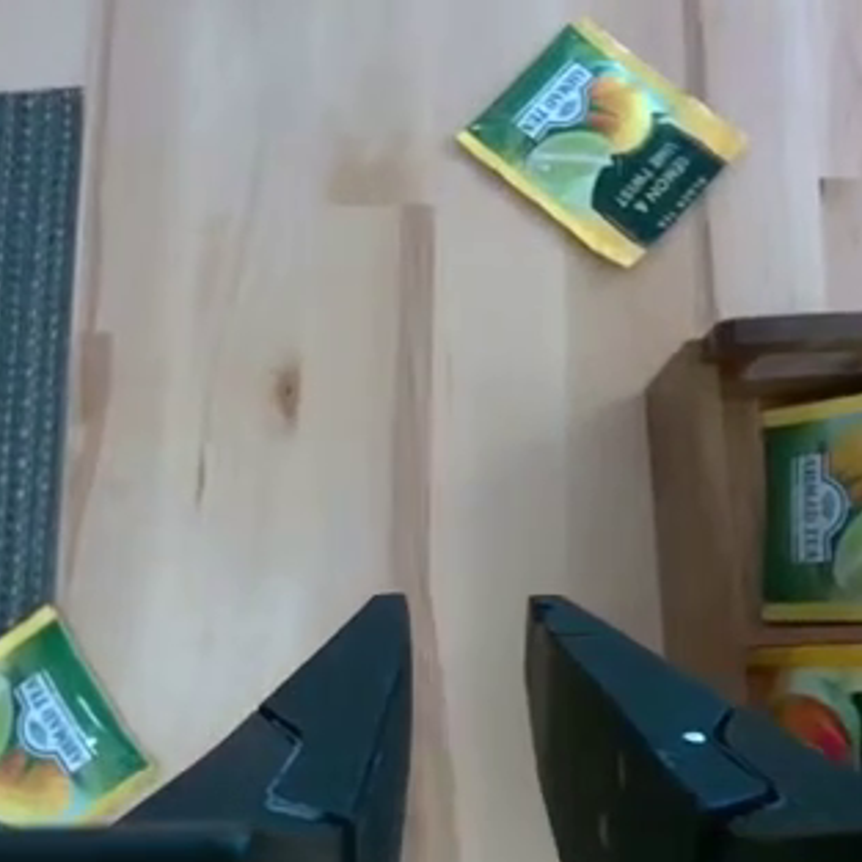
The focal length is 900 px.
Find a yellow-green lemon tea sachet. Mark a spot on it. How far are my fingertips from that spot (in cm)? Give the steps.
Where the fingertips would meet: pixel (487, 646), depth ~ 10.9 cm
Yellow-green lemon tea sachet: pixel (598, 139), depth ~ 30.6 cm
Ahead = object depth - fingertip depth = 30.6 - 10.9 = 19.7 cm
Right of the fingertips ~ 5.7 cm
Down from the fingertips ~ -14.0 cm
Total distance = sqrt(ahead**2 + right**2 + down**2) = sqrt(19.7**2 + 5.7**2 + (-14.0)**2) = 24.8 cm
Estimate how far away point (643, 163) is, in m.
0.30
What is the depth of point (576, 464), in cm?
29.2
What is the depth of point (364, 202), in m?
0.31
